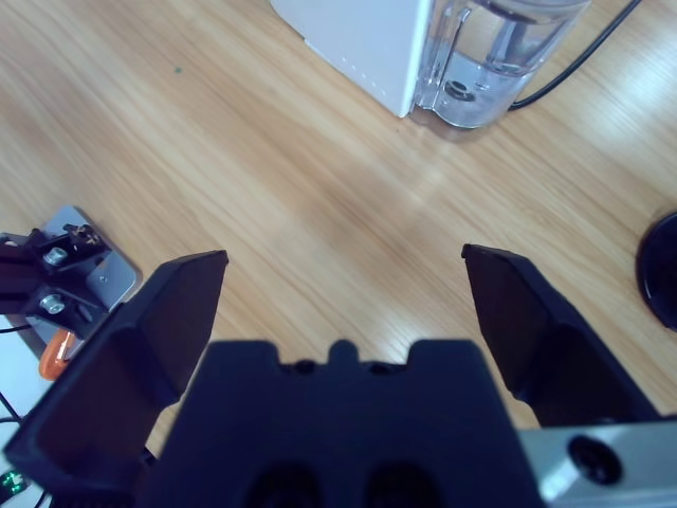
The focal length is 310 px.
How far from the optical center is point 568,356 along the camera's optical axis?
0.072m

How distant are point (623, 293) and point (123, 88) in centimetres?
51.0

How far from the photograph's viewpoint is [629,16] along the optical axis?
0.921 feet

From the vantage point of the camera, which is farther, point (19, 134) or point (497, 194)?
point (19, 134)

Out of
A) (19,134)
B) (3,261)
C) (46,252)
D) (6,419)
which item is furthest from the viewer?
(19,134)

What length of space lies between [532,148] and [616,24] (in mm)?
146

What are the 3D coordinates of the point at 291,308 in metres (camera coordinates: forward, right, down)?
(0.284, -0.050, 0.036)

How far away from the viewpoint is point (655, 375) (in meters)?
0.256

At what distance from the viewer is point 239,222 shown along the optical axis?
29.5 centimetres

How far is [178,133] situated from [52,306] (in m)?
0.190

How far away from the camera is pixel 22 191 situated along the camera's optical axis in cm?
31.5

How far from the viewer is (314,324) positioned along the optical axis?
0.924 feet

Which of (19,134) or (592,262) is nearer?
(592,262)

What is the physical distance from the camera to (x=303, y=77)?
30.2 centimetres

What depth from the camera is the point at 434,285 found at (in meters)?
0.277

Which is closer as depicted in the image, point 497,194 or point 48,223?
point 497,194

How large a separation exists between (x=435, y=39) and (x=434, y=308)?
197 mm

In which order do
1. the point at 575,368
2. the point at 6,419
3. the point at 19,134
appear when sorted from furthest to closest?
1. the point at 19,134
2. the point at 6,419
3. the point at 575,368

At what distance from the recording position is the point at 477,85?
8.42 inches

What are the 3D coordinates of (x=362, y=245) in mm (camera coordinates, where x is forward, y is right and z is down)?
(284, 14, -21)

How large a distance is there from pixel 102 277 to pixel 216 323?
0.382 ft

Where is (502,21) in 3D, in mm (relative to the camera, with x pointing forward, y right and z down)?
(160, 81, -128)

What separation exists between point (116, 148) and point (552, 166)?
0.414 m
